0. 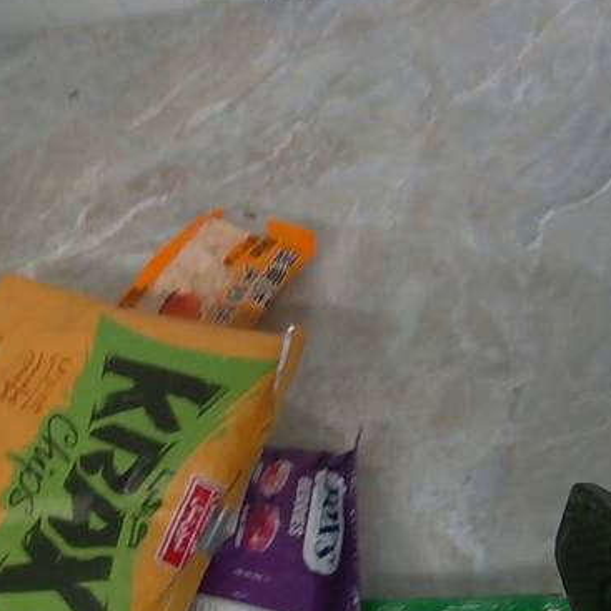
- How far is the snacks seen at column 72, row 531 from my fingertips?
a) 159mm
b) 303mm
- a) 159mm
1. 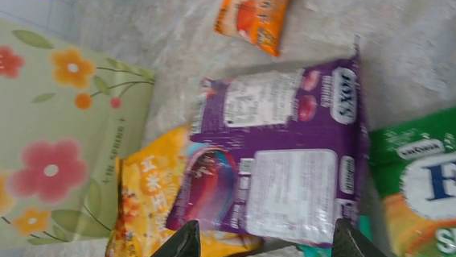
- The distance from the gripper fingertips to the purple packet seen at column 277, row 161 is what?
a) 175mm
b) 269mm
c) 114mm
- c) 114mm
